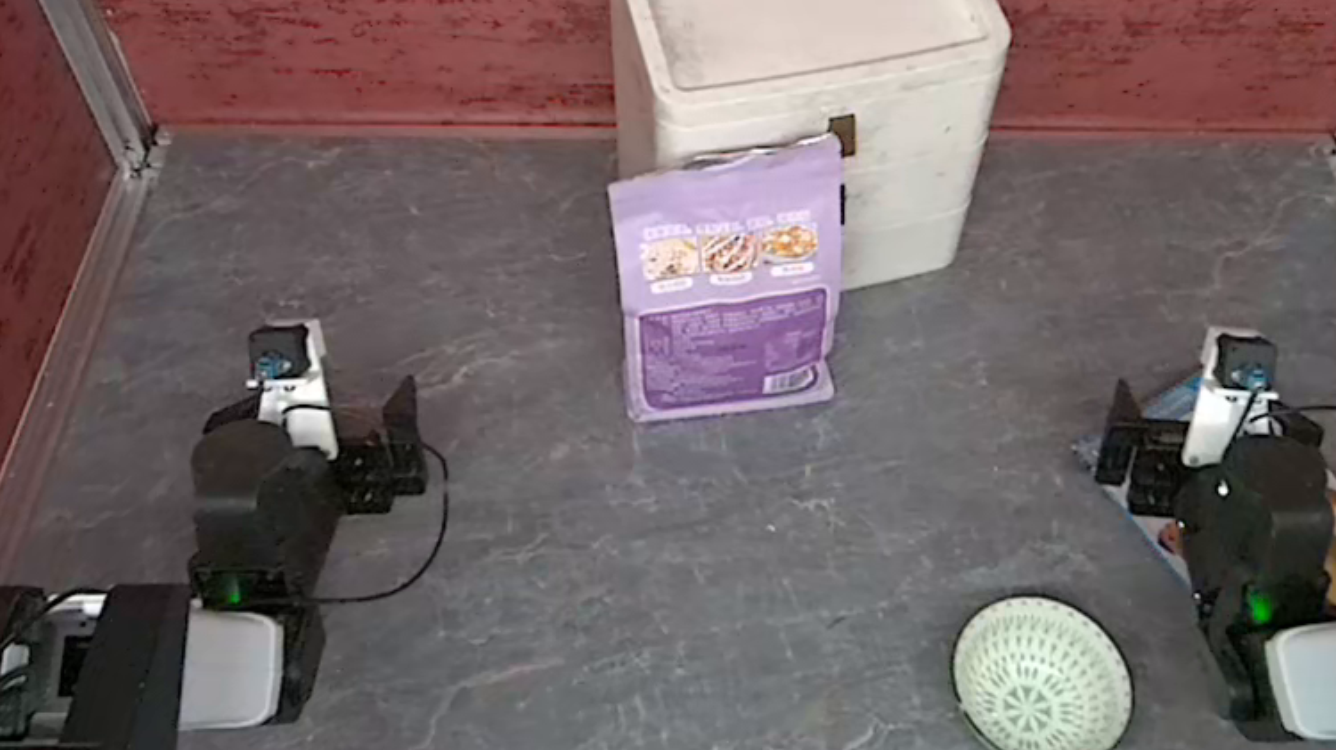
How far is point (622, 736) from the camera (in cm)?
87.6
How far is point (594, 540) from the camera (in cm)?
96.7
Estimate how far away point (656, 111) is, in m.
0.924
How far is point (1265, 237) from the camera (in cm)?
117.0
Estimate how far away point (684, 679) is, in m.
0.902
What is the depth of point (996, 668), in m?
0.891
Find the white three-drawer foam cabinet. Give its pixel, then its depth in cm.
(868, 15), 98.8 cm
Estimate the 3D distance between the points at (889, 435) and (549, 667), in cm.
32.3
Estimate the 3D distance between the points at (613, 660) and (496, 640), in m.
0.085
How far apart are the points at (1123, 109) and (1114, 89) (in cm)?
2.8
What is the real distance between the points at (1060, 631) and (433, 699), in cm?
43.3
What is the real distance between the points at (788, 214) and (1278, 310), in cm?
47.2
